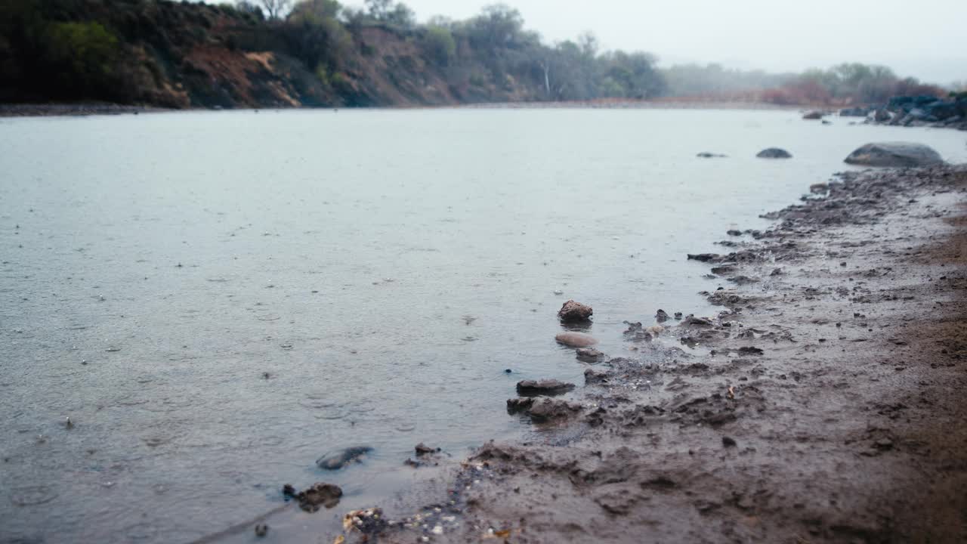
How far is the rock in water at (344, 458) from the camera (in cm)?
326.6
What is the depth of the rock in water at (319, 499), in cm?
291.8
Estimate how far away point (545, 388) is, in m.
4.05
